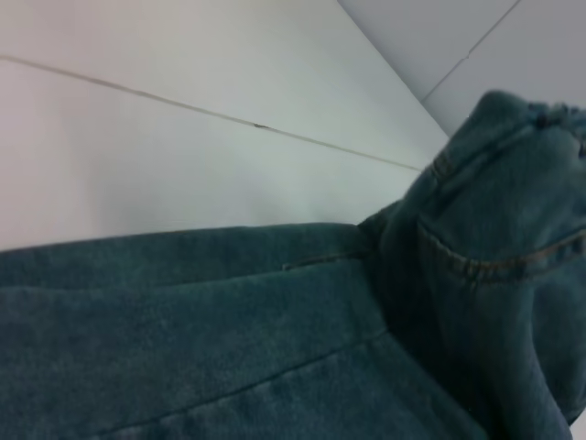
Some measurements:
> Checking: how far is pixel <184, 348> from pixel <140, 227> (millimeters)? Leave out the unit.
74
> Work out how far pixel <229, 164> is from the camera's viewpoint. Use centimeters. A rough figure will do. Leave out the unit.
37
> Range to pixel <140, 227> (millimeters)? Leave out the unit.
274
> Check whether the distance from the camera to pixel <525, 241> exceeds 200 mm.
Yes
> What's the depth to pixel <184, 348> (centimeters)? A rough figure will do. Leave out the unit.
23
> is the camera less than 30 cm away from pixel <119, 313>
Yes
